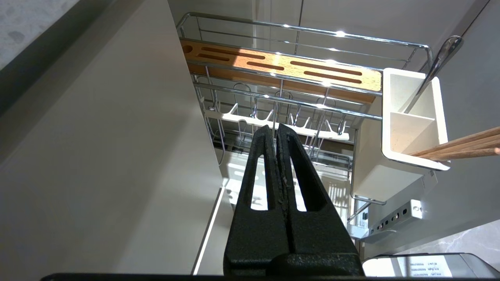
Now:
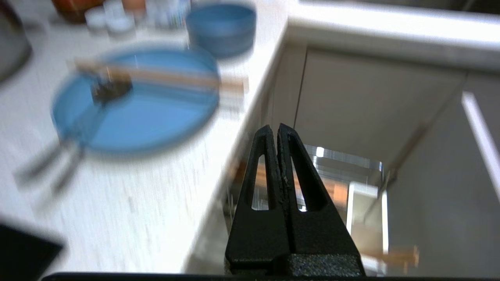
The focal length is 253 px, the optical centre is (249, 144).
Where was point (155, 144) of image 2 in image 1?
out of view
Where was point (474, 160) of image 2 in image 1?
out of view
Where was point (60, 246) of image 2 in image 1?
out of view
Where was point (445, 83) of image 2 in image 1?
out of view
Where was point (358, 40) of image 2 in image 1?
out of view
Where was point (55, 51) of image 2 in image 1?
out of view
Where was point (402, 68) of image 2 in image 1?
out of view
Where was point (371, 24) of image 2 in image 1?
out of view
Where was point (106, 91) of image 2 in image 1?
out of view
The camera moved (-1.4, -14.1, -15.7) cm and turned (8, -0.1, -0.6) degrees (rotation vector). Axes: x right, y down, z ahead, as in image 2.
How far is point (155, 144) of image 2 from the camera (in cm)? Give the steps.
Same point in image 1: out of view, so can't triangulate
Depth ≈ 26.7 cm
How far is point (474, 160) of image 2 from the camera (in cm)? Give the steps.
Same point in image 1: out of view, so can't triangulate
Depth ≈ 38.2 cm
